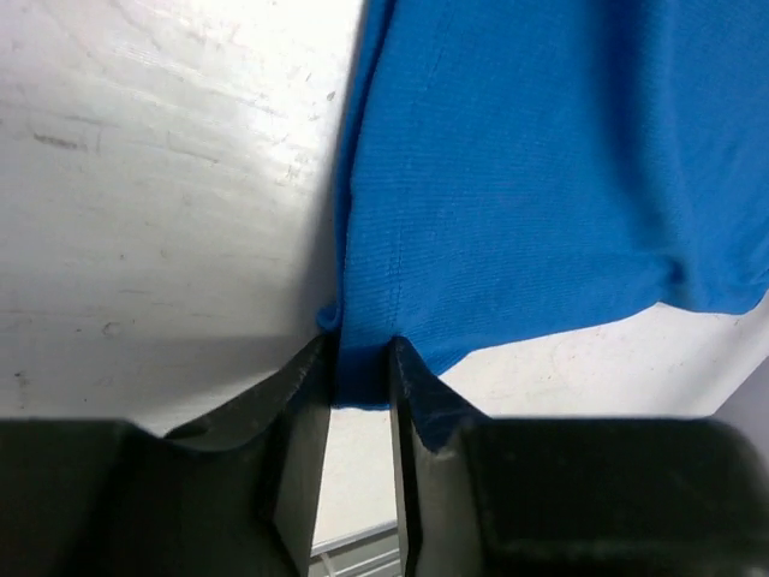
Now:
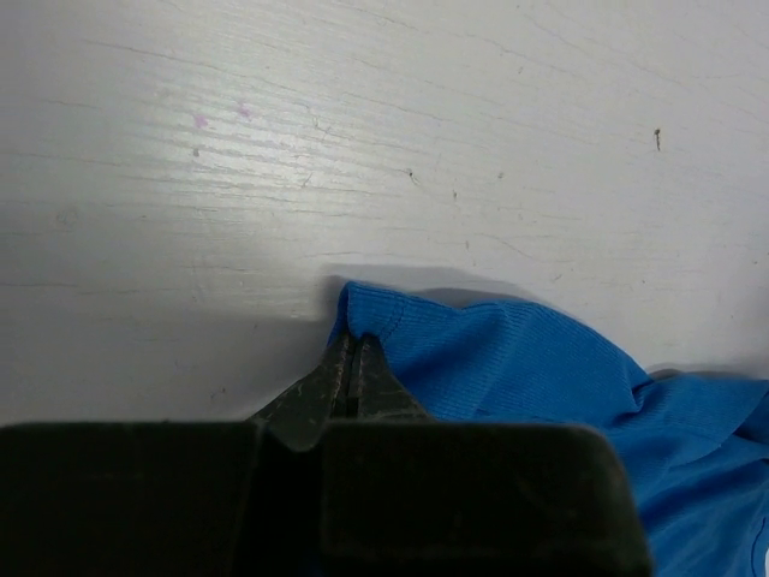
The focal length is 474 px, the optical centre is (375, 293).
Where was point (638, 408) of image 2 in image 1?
out of view
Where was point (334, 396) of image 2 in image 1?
on the gripper
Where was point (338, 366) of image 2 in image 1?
on the gripper
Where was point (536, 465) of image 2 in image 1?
on the gripper
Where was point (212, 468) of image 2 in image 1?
on the gripper
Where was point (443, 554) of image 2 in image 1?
on the gripper
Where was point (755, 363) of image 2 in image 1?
out of view
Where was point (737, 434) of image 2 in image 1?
out of view
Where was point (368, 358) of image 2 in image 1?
on the gripper
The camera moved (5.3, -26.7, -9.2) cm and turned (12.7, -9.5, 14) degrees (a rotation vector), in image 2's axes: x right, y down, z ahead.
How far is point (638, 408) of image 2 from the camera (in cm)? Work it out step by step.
Same point in image 1: out of view, so can't triangulate
Depth by eye ≈ 23.3 cm
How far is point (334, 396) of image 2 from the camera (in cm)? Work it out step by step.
Same point in image 1: it moves with the camera, so can't triangulate
Depth by eye ≈ 9.4 cm
